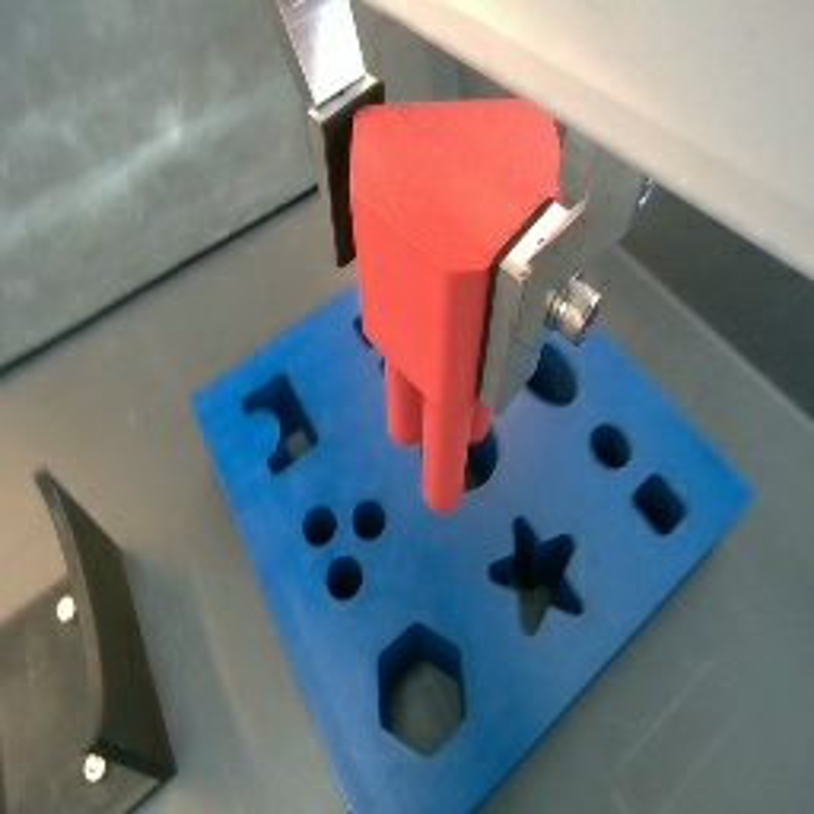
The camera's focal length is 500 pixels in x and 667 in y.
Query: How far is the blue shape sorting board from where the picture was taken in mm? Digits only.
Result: 259
